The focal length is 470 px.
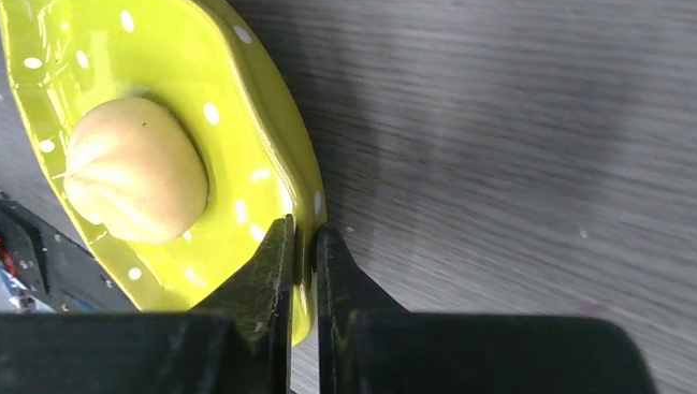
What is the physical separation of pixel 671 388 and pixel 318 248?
0.327ft

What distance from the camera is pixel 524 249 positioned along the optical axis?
0.449 ft

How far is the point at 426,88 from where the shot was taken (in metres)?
0.13

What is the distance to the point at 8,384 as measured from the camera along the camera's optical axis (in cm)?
3.0

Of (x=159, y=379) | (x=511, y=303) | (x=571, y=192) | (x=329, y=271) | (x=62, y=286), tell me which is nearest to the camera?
(x=159, y=379)

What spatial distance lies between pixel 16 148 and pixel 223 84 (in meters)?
0.29

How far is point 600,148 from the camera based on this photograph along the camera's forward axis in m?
0.12

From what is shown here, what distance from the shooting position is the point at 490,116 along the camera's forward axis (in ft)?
0.42

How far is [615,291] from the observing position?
12.7 cm

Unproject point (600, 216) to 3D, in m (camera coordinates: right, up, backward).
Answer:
(0.063, -0.005, -0.121)

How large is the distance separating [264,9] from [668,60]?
117 millimetres

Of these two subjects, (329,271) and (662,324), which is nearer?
(329,271)

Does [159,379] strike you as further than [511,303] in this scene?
No

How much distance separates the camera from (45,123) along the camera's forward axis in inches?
8.89

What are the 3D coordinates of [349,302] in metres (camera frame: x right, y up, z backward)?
(0.000, -0.019, -0.085)

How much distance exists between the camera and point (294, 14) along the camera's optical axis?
15.0 centimetres

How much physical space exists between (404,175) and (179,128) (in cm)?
8.5

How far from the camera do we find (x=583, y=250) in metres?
0.13

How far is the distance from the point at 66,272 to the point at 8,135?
11.7 cm

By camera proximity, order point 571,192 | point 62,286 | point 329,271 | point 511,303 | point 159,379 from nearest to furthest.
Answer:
point 159,379, point 329,271, point 571,192, point 511,303, point 62,286

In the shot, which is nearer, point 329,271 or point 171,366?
point 171,366

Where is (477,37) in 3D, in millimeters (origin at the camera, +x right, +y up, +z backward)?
(33, 42, -121)

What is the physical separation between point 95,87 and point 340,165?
0.12 metres
